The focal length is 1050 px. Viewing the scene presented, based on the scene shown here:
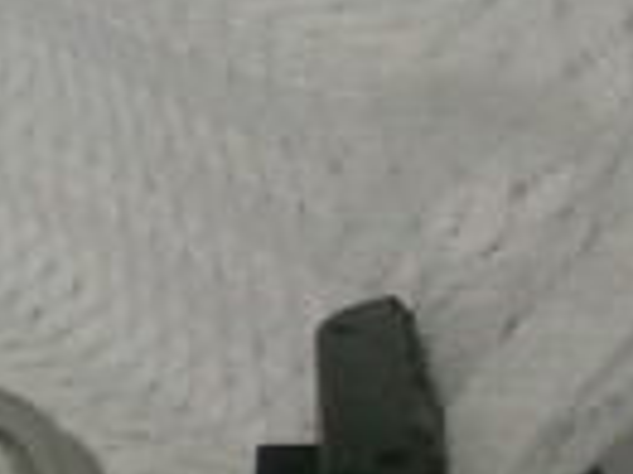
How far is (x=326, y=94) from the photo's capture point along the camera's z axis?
143 mm

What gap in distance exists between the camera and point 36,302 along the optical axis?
160mm

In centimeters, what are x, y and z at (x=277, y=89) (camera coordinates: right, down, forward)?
(-0.5, -2.0, 14.9)

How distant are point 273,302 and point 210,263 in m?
0.015

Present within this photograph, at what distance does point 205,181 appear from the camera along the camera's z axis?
0.489 ft

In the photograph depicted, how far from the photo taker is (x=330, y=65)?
0.480 feet

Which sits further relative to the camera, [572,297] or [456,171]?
[456,171]

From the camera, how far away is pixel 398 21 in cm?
14.6

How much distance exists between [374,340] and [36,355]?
0.076 metres

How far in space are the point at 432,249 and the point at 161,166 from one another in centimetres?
5.6

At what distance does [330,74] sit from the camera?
14.5 centimetres

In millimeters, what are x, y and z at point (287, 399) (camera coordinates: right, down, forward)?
(-3, 19, 122)

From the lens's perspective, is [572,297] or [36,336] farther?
[36,336]

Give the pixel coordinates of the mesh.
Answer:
[99,113]

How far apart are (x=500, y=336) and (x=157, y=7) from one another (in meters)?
0.101

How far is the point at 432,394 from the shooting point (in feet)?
0.285

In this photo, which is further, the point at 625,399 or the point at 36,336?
the point at 36,336

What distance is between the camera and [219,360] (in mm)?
132
